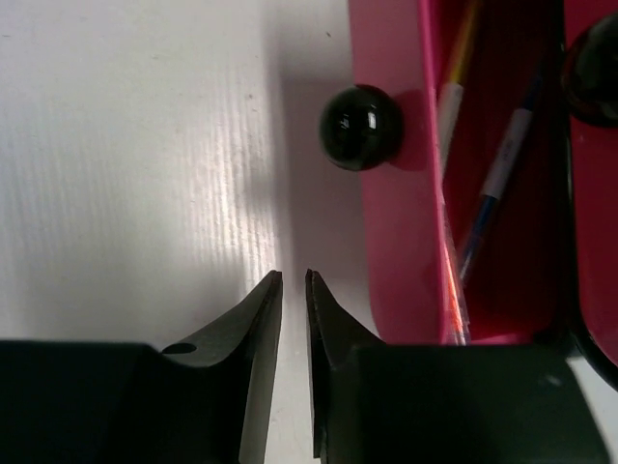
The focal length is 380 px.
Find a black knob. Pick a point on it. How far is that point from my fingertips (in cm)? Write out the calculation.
Where the fingertips would meet: pixel (293, 279), depth ≈ 14.9 cm
Black knob: pixel (361, 125), depth ≈ 12.8 cm
Forward = object depth - fingertip depth = 12.8 - 14.9 = -2.1 cm
Right of the fingertips ≈ 2.4 cm
Down from the fingertips ≈ -5.5 cm
Straight-line distance = √(forward² + right² + down²) = √((-2.1)² + 2.4² + (-5.5)²) = 6.4 cm
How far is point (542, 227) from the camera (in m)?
0.16
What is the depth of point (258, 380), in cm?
8.8
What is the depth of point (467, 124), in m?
0.18
